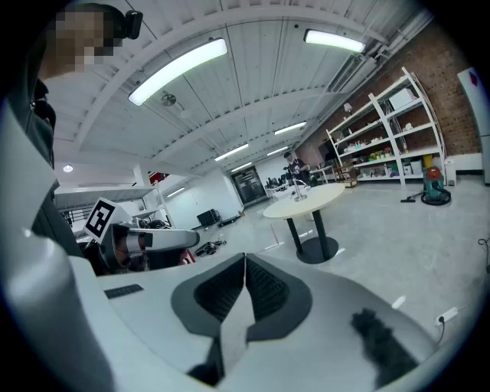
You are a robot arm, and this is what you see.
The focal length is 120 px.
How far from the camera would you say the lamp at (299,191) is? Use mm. 1266 millimeters
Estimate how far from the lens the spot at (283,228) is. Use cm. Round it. 253 centimeters
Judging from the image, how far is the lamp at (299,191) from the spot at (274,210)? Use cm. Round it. 37 centimeters
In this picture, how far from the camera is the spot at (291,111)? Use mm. 3102 millimeters
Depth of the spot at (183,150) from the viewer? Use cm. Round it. 299 centimeters
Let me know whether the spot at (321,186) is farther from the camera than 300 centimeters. No
